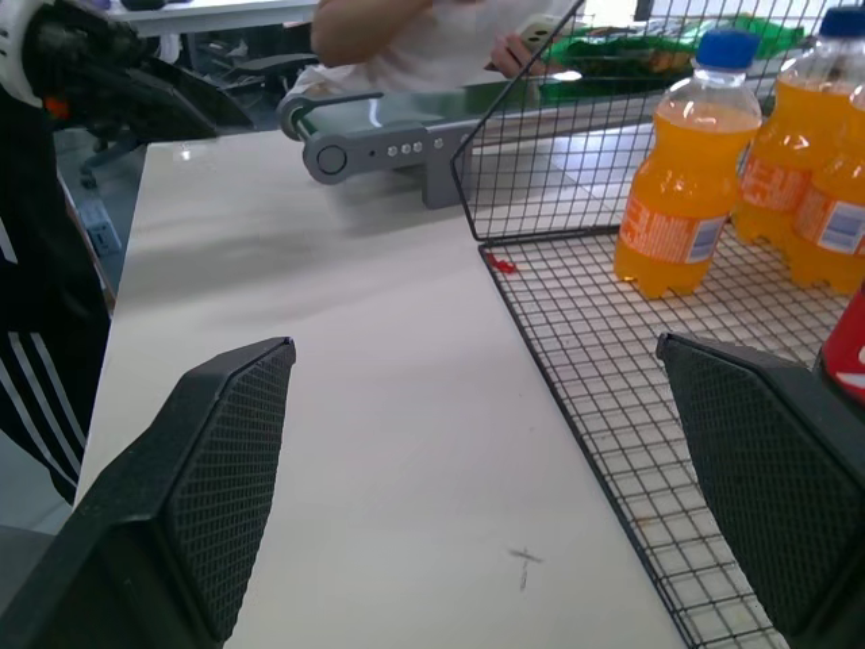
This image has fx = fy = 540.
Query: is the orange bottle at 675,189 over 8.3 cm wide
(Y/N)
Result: N
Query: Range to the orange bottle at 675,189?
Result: 31.2 cm
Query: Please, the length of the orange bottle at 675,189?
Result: 16.0 cm
